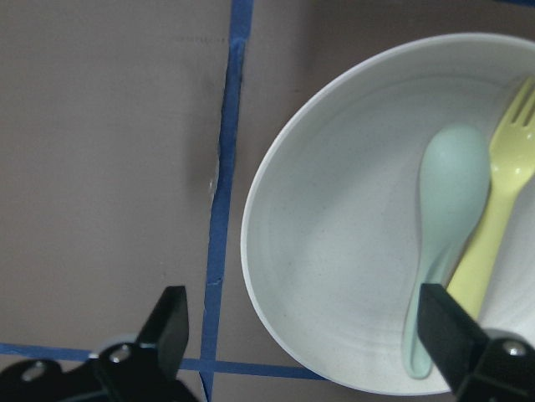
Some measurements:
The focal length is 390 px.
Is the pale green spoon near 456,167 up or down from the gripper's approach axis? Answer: up
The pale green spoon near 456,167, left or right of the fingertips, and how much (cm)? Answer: 7.8cm to the right
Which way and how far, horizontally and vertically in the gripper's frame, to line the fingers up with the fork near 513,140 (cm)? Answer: 10.7cm to the right, 6.0cm up
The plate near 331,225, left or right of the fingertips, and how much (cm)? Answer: 1.9cm to the right
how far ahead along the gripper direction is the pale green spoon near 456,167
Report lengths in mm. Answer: 49mm
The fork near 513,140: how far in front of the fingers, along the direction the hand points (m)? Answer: 0.051m
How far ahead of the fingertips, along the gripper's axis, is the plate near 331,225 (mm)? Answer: 66mm
